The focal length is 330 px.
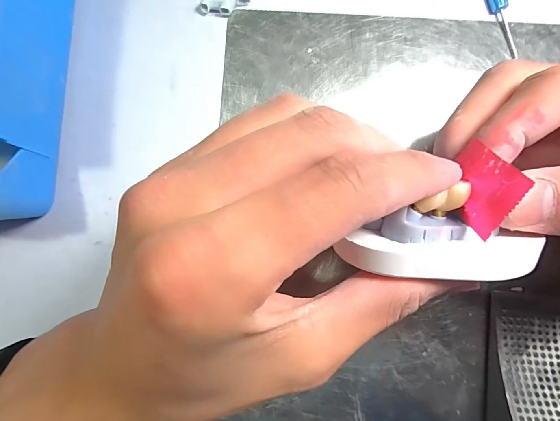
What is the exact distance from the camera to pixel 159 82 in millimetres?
181

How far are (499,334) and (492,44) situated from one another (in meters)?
0.155

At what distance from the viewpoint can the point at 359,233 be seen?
0.378 feet

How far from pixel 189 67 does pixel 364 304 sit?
0.514ft

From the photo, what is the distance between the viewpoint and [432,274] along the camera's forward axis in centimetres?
10.2

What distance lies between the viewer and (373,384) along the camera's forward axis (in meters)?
0.174

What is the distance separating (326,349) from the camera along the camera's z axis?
0.101 meters

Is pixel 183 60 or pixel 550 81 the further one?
pixel 183 60

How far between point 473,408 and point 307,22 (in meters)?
0.225

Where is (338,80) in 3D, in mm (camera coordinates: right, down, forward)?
(32, -72, 183)

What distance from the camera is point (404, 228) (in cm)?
10.5

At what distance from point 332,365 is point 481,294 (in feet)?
0.381

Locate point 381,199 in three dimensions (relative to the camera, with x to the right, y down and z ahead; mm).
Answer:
(26, -3, 83)

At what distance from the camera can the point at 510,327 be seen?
0.168 m

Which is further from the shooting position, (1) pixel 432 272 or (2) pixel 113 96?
(2) pixel 113 96

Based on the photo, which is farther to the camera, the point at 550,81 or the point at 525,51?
the point at 525,51

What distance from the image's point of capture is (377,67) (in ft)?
0.604

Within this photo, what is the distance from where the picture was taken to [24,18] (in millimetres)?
135

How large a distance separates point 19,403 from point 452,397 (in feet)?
0.636

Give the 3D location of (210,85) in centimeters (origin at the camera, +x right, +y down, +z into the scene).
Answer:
(-4.0, -7.1, 18.3)

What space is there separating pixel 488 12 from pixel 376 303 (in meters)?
0.183
